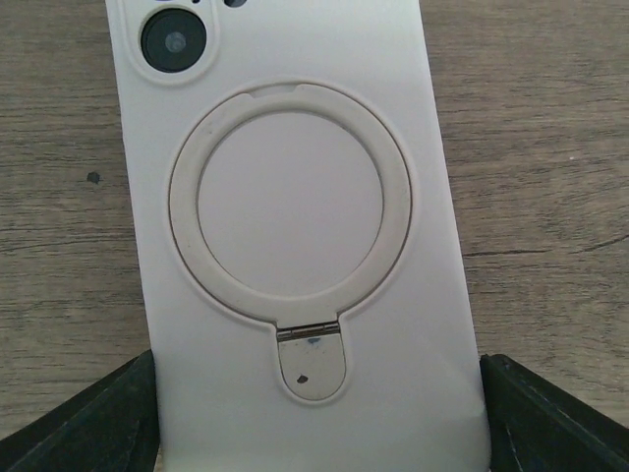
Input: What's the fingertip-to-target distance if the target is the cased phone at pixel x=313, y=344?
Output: 15 millimetres
